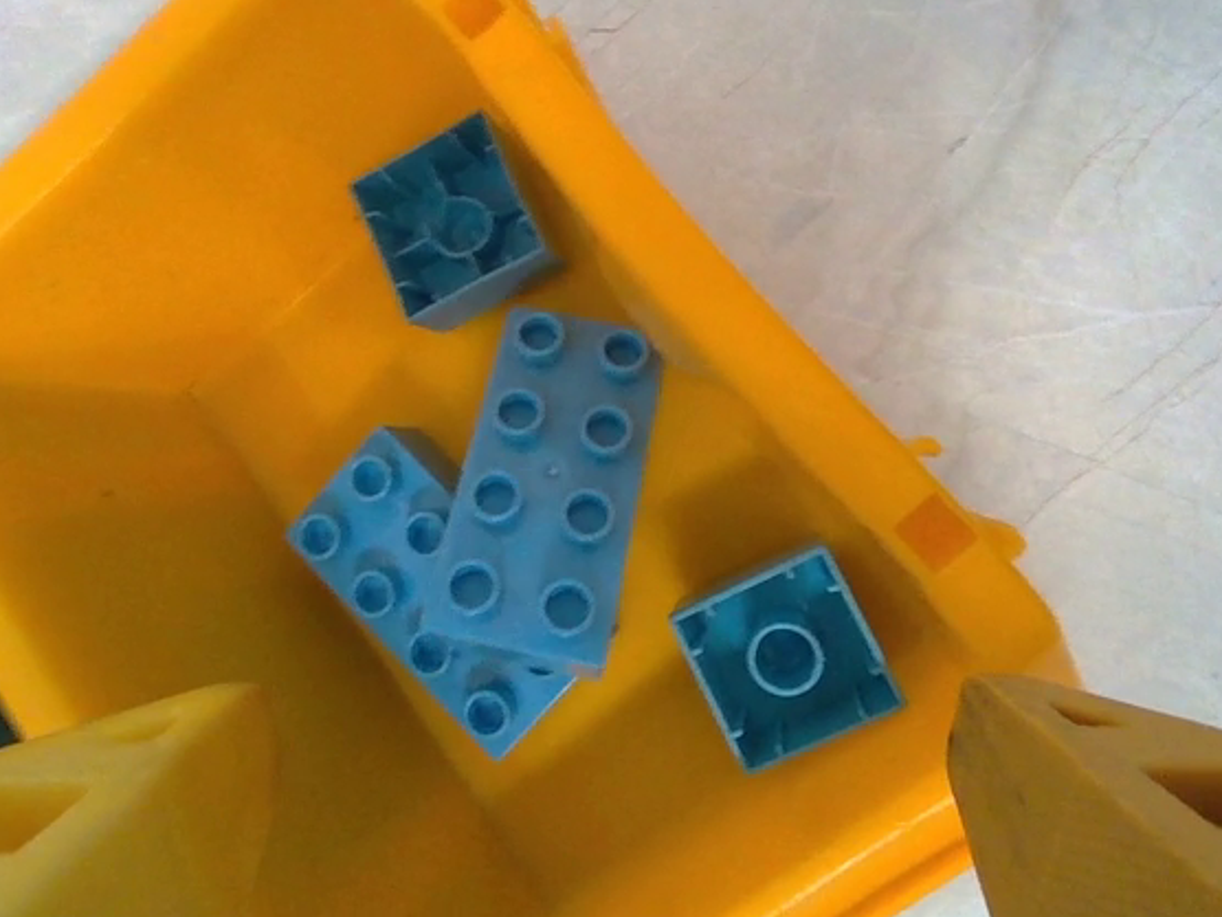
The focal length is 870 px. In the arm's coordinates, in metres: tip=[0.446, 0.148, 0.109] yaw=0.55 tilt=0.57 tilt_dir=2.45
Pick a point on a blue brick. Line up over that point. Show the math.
Blue brick: pixel (785, 654)
Where the gripper would land: (683, 621)
Error right in the image ≈ 0.017 m
Error up in the image ≈ -0.006 m
Image right, in the arm's axes = (cos(yaw), sin(yaw)) = (cos(0.55), sin(0.55)) = (0.853, 0.523)
Image up, in the arm's axes = (-sin(yaw), cos(yaw)) = (-0.523, 0.853)
Move = error right × image right + error up × image up = 0.017 × (0.853, 0.523) + (-0.006) × (-0.523, 0.853) = (0.018, 0.004) m
Goal = tip + move = (0.446, 0.148) + (0.018, 0.004) = (0.464, 0.152) m
Length of the move = √(0.018² + 0.004²) = 0.018 m
Lined up already (within 0.02 m)? 0.018 < 0.02, so yes
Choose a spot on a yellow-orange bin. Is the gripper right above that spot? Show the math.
Yellow-orange bin: pixel (159, 335)
Where the gripper would land: (683, 621)
Error right in the image ≈ -0.104 m
Error up in the image ≈ 0.057 m
Image right, in the arm's axes = (cos(yaw), sin(yaw)) = (cos(0.55), sin(0.55)) = (0.853, 0.523)
Image up, in the arm's axes = (-sin(yaw), cos(yaw)) = (-0.523, 0.853)
Move = error right × image right + error up × image up = -0.104 × (0.853, 0.523) + 0.057 × (-0.523, 0.853) = (-0.119, -0.006) m
Goal = tip + move = (0.446, 0.148) + (-0.119, -0.006) = (0.327, 0.142) m
Length of the move = √((-0.119)² + (-0.006)²) = 0.119 m
Lined up (within 0.02 m)? 0.119 ≥ 0.02, so no
